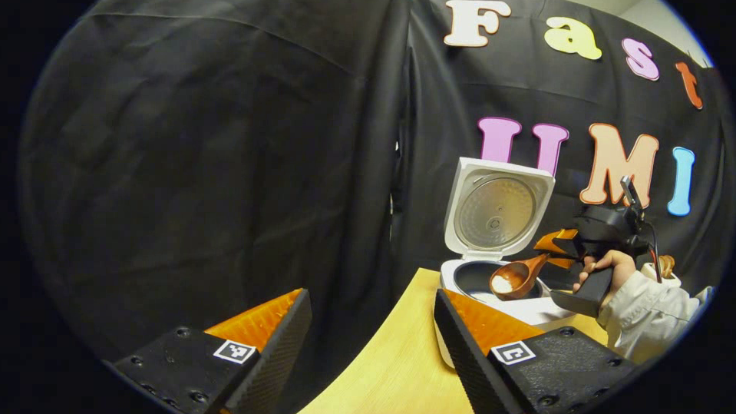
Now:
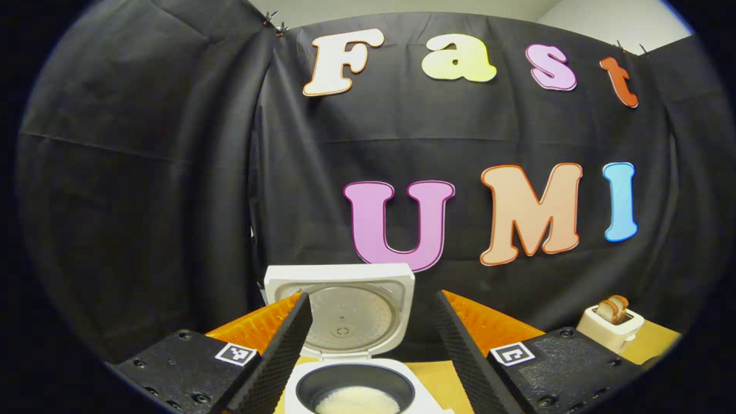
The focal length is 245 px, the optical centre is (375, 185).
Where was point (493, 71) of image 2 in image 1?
[599, 52]
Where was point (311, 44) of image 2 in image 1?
[444, 4]
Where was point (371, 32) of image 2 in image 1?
[499, 4]
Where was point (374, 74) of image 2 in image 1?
[506, 36]
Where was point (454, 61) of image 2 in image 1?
[569, 39]
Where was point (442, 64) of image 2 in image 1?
[560, 40]
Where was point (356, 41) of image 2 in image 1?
[486, 8]
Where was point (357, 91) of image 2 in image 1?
[492, 47]
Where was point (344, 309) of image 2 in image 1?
[504, 200]
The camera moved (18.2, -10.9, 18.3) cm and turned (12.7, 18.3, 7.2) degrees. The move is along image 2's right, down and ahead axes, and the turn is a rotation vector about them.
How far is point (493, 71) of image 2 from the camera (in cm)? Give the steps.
In image 1: (599, 52)
Lens distortion: too large to triangulate
Depth by eye ≈ 67.3 cm
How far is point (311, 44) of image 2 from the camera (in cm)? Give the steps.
In image 1: (444, 4)
Lens distortion: too large to triangulate
Depth by eye ≈ 81.6 cm
